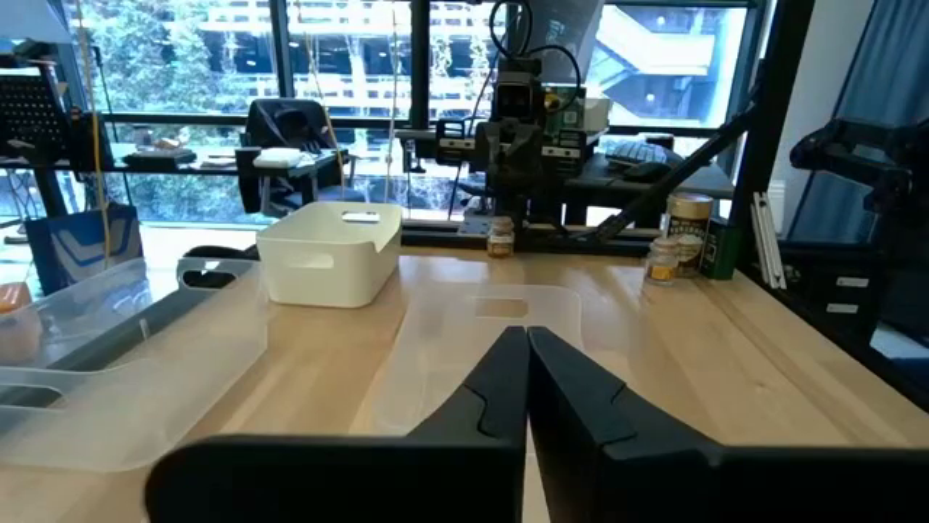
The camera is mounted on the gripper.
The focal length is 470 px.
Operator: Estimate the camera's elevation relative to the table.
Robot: It's 9.7 inches up.
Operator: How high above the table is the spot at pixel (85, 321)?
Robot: Its height is 1.7 inches.
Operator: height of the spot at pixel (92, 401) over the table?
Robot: It's 2.2 inches up.
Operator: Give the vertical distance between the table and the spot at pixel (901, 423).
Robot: Its height is 0.0 inches.
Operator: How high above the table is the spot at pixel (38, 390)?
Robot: Its height is 2.4 inches.
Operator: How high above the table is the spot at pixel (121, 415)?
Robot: It's 1.4 inches up.
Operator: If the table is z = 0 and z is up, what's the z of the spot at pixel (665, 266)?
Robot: Its height is 0.8 inches.
